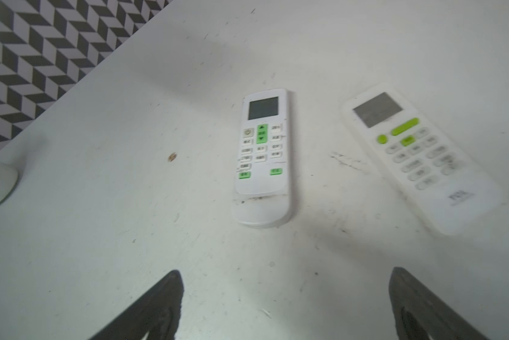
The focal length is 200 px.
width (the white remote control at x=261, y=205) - 5.3 cm
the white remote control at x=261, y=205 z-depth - 17.8 cm
